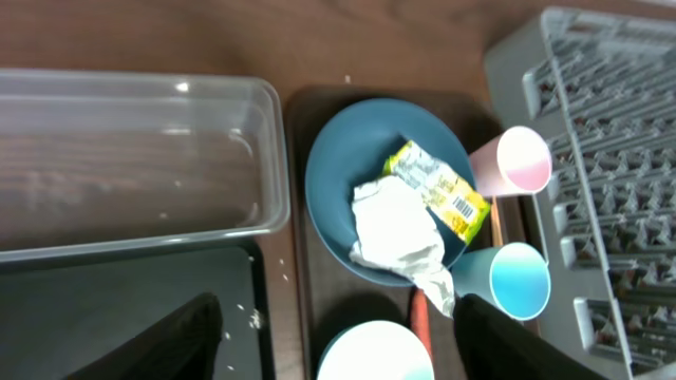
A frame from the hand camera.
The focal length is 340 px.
<question>which is nearer, the surface at column 596, row 198 or the surface at column 242, row 139</question>
<answer>surface at column 242, row 139</answer>
<question>which is nearer, the surface at column 569, row 82 or the surface at column 570, row 176</question>
<answer>surface at column 570, row 176</answer>
<question>which is nearer, the surface at column 210, row 121 or the surface at column 602, row 213</question>
<answer>surface at column 210, row 121</answer>
<question>Depth estimate for the surface at column 380, row 202, please. Give it in cm. Leave out the unit.</question>
<answer>36</answer>
<question>Work out how far the surface at column 380, row 202 is from the surface at column 570, row 176. Give it in cm. Leave out the unit.</question>
<answer>23</answer>
<question>Straight-line distance, the surface at column 569, row 82 to the surface at column 210, row 121, in cm? Leave out the unit.</question>
<answer>51</answer>
<question>If you stretched a string from the surface at column 242, row 139 straight to the surface at column 596, row 198, how long would it be, in cm? Leave out the unit.</question>
<answer>50</answer>
